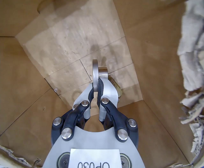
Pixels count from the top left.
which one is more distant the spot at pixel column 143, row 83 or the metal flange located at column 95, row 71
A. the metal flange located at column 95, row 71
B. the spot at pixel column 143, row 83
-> B
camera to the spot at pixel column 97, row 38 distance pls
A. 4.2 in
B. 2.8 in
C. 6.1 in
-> C
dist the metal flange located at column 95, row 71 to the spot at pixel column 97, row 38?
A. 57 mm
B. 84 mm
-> B
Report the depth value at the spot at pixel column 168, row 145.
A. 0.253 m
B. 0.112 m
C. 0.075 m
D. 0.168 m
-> B
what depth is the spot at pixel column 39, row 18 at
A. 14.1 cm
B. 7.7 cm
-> A
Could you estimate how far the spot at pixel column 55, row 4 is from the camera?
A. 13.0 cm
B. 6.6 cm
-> A
